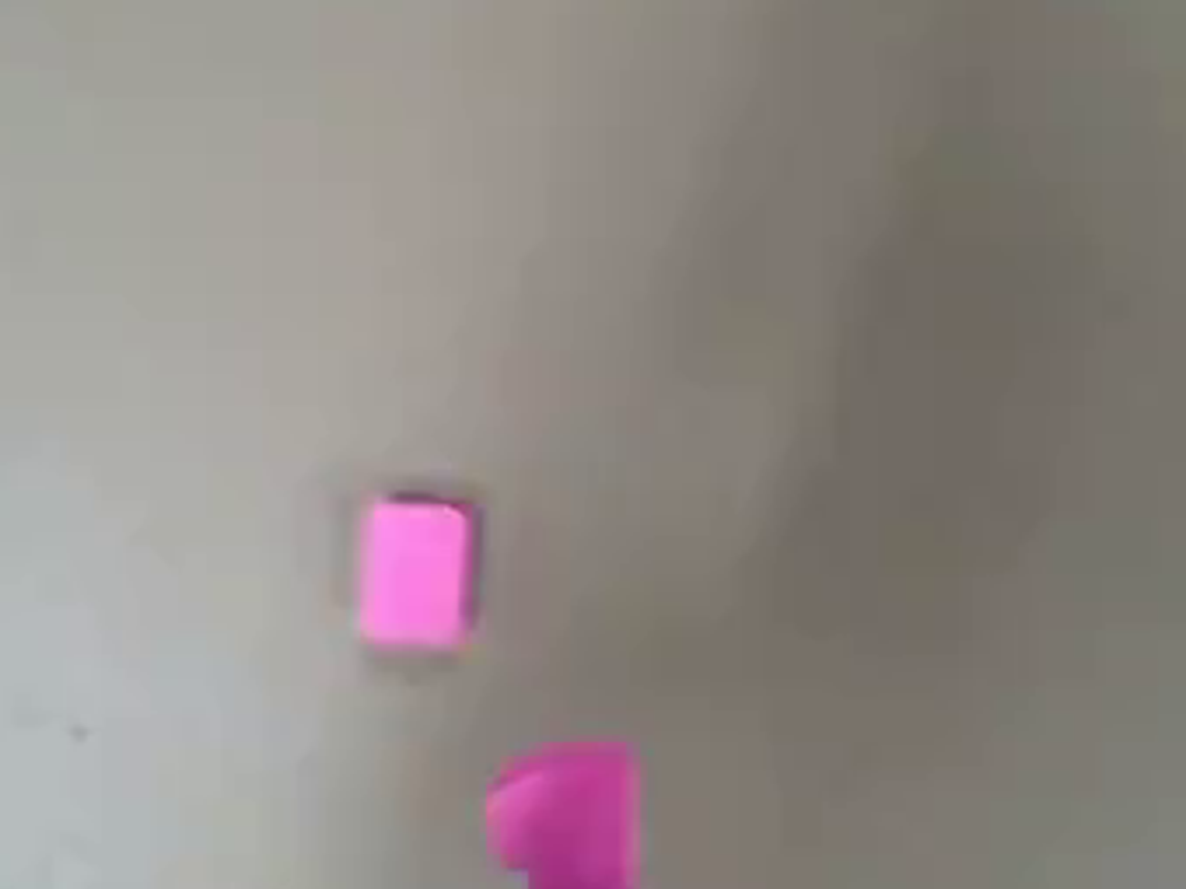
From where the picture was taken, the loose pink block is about 32 cm away.
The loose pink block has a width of 3 cm.
